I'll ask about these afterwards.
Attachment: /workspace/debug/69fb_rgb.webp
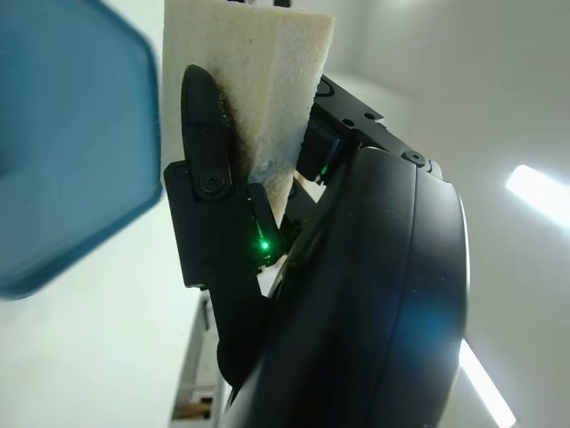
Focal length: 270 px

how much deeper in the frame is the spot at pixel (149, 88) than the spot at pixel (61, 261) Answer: 3.4 in
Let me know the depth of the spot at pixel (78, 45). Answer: 6.9 in
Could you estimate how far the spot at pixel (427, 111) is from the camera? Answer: 132.6 in
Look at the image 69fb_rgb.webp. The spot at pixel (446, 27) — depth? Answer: 119.4 in
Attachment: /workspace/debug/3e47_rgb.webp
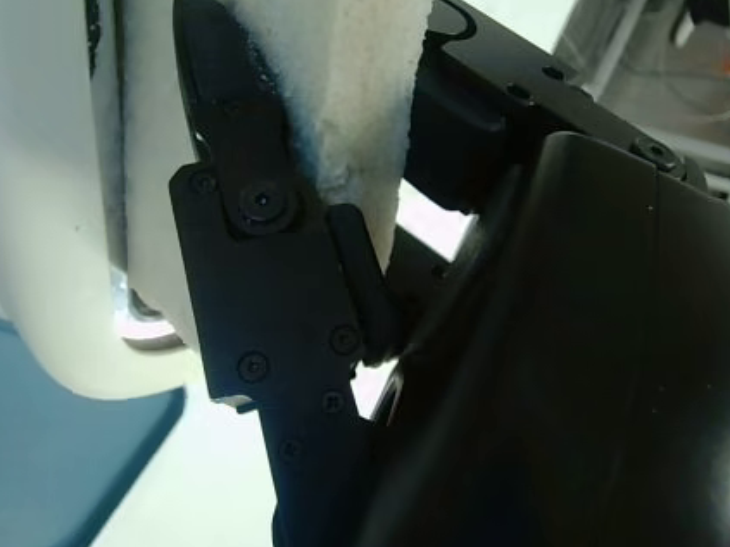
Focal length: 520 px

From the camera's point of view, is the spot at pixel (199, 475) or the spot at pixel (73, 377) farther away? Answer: the spot at pixel (199, 475)
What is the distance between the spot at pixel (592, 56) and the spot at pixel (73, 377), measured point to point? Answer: 98.3 in
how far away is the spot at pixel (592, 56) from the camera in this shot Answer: 85.9 in
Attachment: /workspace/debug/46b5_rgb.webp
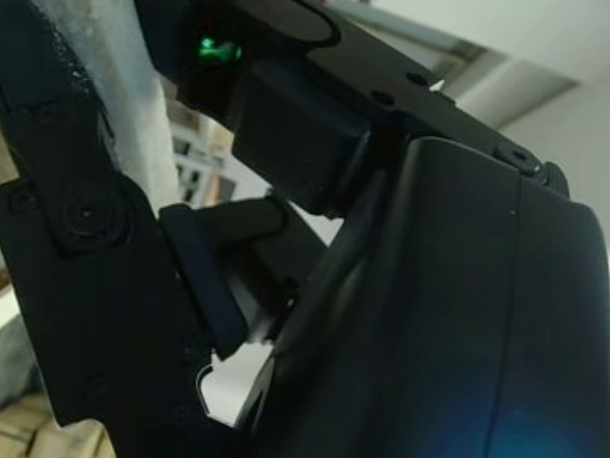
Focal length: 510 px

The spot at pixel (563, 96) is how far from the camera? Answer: 171.3 in
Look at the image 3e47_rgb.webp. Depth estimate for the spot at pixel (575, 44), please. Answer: 81.5 in
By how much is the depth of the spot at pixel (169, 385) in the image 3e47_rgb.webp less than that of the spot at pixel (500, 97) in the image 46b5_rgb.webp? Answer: 179.0 in
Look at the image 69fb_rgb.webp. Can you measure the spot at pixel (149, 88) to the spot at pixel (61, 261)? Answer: 7.4 in
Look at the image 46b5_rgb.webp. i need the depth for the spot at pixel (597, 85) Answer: 157.6 in
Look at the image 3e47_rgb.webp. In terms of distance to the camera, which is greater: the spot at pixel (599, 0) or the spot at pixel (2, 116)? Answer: the spot at pixel (599, 0)
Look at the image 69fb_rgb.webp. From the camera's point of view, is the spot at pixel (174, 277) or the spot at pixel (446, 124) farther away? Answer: the spot at pixel (446, 124)
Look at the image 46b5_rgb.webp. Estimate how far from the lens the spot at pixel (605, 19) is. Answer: 135.0 in
